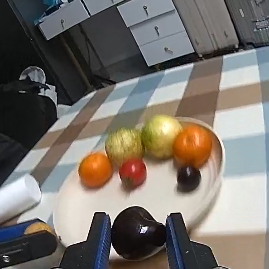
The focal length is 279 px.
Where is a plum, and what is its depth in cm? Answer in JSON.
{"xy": [137, 238], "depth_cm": 12.4}
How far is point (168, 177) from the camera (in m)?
0.312
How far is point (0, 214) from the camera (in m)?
0.388
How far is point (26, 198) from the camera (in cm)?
38.6
